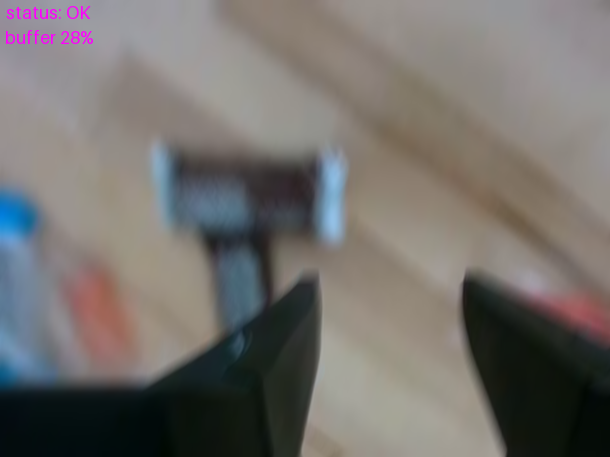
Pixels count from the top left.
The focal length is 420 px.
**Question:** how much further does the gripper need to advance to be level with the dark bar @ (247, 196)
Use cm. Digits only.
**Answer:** 5.6

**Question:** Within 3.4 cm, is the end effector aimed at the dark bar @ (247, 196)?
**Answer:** no

